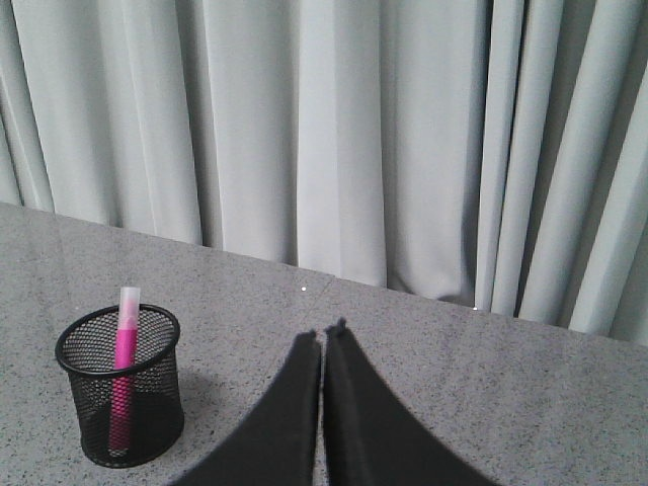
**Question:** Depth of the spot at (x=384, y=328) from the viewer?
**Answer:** 58.5 centimetres from the camera.

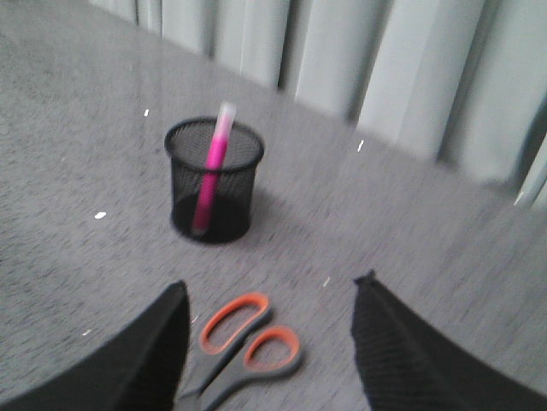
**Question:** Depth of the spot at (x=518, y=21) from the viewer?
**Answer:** 52.0 centimetres from the camera.

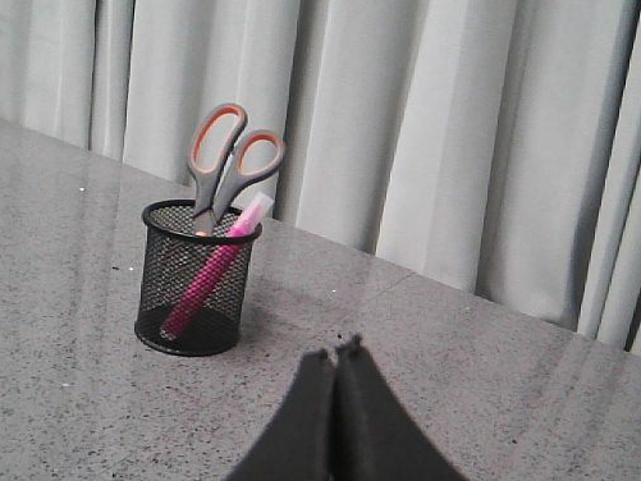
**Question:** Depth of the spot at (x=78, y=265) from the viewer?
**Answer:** 58.7 centimetres from the camera.

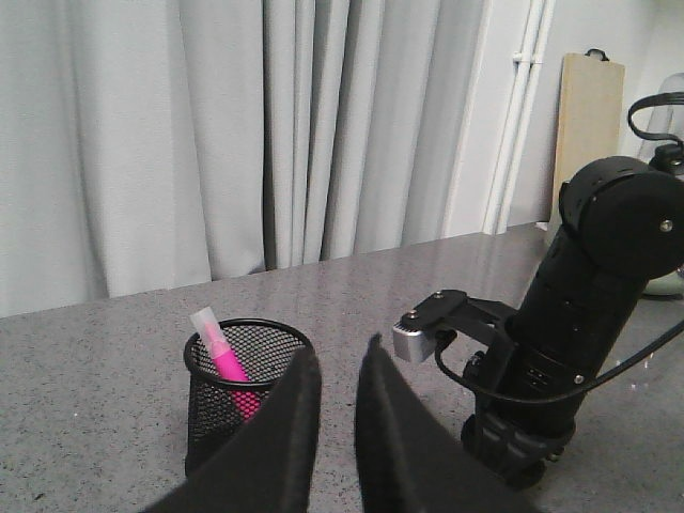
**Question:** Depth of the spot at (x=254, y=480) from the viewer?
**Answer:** 6.6 centimetres from the camera.

